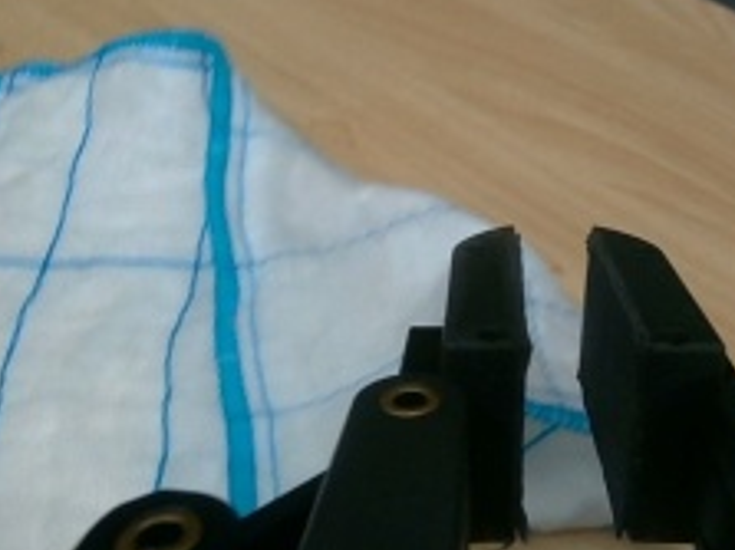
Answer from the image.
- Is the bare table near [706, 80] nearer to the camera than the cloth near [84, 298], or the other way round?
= cloth
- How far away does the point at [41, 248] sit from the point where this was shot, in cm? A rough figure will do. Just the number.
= 25
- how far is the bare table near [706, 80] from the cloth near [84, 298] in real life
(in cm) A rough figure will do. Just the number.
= 26
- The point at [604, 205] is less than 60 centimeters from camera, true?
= Yes.
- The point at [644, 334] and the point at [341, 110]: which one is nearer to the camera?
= point at [644, 334]
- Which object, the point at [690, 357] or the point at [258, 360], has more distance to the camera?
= point at [258, 360]
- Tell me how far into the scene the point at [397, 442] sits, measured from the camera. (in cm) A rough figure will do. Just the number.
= 7
